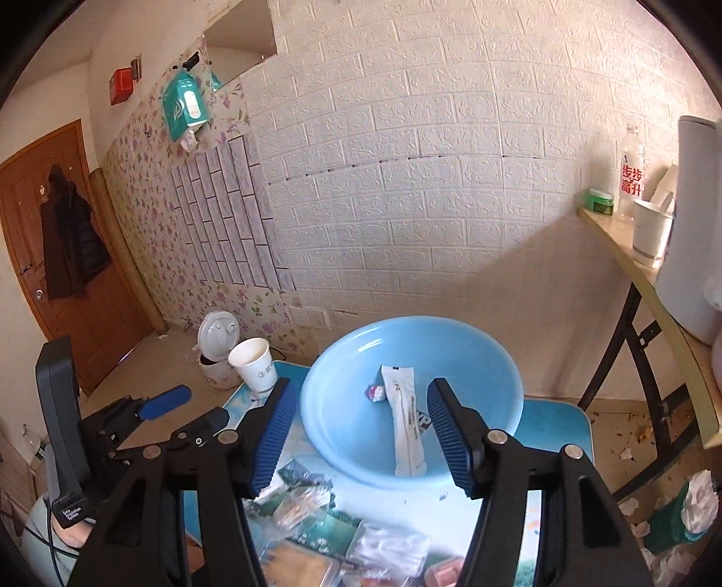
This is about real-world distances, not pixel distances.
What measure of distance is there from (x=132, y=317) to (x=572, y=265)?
278.3 cm

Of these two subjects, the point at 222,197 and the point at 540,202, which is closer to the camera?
the point at 540,202

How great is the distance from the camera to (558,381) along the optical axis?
2.491 feet

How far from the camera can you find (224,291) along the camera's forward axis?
124.5 centimetres

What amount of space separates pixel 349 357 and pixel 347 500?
0.197 m

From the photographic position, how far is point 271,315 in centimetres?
118.2

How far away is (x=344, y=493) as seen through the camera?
0.287 meters

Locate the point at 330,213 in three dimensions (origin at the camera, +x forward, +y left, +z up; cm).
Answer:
(77.7, 9.1, 28.4)

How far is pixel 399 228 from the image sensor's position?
2.365 ft

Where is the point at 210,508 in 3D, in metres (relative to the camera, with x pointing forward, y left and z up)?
(0.046, 0.036, -0.048)

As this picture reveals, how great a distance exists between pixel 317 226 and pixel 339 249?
0.330 ft

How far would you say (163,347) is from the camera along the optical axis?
169.2 centimetres

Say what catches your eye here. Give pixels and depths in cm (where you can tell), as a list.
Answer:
- cotton swab bag (302, 501): 26.2 cm
- clear packet (387, 548)
- small pink-and-white ball (375, 393): 40.0 cm
- long white sachet (409, 425): 34.3 cm

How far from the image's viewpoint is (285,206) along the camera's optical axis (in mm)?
820

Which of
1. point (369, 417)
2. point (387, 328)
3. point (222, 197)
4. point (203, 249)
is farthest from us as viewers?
point (203, 249)

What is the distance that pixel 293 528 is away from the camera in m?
0.241

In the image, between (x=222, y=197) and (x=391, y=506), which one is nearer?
(x=391, y=506)

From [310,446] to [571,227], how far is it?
72.4 centimetres
